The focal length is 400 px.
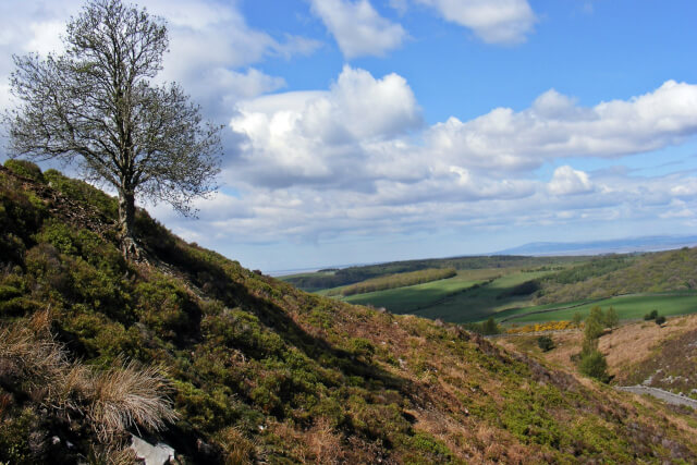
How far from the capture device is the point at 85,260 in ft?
48.4

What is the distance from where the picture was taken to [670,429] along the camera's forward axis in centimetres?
2573

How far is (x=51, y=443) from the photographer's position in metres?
6.27

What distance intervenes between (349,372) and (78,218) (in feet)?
46.1

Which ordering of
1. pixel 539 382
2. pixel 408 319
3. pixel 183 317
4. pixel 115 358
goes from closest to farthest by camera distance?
pixel 115 358
pixel 183 317
pixel 539 382
pixel 408 319

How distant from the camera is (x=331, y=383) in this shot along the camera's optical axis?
1587 cm

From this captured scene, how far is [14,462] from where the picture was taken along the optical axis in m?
5.76

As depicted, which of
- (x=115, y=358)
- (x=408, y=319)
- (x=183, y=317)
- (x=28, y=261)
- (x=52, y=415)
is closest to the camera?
(x=52, y=415)

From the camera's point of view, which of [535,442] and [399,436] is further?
[535,442]

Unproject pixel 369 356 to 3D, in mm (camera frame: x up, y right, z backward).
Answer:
(-6750, 1155, -22016)

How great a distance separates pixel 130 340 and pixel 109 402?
389cm

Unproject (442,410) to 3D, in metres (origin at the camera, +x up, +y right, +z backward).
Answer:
(-7.82, 4.15, -17.83)

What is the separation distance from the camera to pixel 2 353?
288 inches

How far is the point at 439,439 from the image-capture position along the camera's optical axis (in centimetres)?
1426

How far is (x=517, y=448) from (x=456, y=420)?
248 cm

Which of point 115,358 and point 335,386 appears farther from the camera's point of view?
point 335,386

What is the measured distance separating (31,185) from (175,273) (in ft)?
24.7

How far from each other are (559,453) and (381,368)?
8.37 metres

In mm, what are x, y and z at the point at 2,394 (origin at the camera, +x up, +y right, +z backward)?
(-2574, -5484, -6422)

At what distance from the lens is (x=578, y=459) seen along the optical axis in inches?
683

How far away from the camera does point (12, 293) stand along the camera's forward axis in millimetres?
10398

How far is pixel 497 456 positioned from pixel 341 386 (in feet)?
20.7

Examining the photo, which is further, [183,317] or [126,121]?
[126,121]
